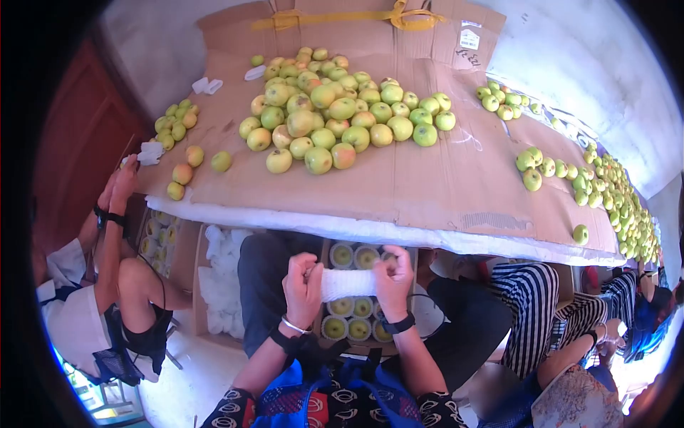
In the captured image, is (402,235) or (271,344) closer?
(271,344)

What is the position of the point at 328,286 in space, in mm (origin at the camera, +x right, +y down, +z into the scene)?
(-57, 106, 344)

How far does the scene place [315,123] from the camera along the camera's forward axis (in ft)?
1.57

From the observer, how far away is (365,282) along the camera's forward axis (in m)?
0.37

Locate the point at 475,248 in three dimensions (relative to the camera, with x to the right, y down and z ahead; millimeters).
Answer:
(255, 62, 444)

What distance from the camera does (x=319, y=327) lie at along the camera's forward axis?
0.59 meters

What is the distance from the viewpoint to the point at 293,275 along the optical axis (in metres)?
0.31

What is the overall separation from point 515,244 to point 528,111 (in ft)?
2.40

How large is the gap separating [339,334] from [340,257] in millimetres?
243

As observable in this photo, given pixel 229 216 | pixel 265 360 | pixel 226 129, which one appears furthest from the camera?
pixel 226 129

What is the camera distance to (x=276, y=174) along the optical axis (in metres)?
0.48

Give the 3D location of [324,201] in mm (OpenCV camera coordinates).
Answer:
(-81, -42, 463)

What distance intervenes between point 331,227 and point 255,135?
11.91 inches

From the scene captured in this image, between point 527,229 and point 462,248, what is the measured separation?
0.22 meters

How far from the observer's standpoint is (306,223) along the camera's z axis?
450 mm

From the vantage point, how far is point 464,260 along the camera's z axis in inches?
32.71

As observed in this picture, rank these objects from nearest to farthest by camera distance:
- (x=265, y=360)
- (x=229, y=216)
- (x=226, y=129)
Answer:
(x=265, y=360), (x=229, y=216), (x=226, y=129)

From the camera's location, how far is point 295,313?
315 millimetres

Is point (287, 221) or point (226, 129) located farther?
point (226, 129)

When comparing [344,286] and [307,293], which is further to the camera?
[344,286]

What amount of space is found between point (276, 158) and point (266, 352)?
39.5 cm

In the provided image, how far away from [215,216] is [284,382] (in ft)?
1.30

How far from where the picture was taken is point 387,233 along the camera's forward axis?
1.482 ft
